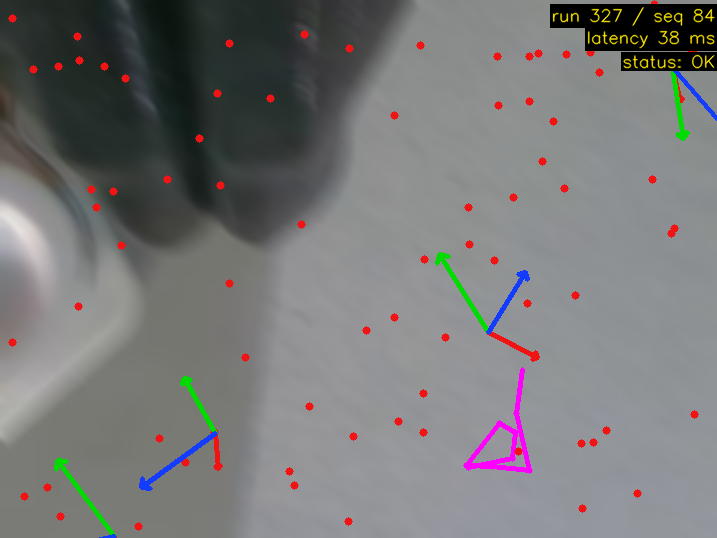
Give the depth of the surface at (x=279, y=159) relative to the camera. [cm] About 7.4 cm from the camera.
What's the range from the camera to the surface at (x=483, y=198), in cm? 18.5 cm, roughly.
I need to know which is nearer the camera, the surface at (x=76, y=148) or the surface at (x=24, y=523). Closer: the surface at (x=76, y=148)
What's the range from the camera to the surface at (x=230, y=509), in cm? It's 14.3 cm away.
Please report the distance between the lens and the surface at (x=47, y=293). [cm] 10.6 cm from the camera.
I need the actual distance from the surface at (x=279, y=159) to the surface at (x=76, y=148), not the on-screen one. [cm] Just about 1.6 cm.
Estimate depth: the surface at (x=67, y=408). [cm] It's about 11.7 cm away.
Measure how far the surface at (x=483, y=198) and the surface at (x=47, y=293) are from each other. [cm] About 10.1 cm, straight-line.
